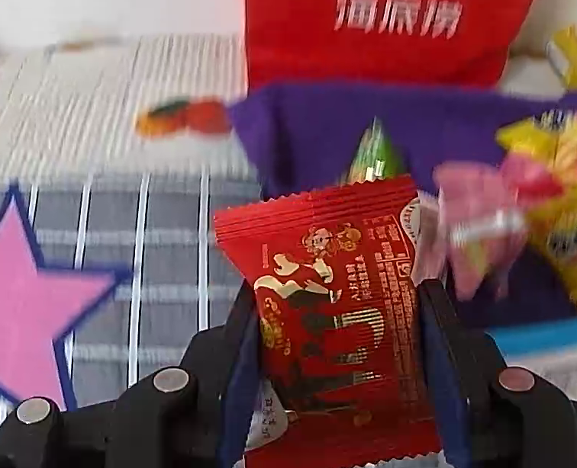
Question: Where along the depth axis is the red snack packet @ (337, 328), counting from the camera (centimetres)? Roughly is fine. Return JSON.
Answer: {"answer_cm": 11}

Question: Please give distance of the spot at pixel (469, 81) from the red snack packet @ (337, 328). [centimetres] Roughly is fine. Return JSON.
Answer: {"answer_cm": 33}

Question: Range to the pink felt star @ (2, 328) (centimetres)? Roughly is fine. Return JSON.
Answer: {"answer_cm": 26}

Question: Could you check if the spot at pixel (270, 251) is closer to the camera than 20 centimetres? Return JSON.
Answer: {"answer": true}

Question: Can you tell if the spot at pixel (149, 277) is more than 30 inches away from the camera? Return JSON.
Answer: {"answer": false}

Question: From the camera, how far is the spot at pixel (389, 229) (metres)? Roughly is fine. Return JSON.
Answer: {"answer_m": 0.11}

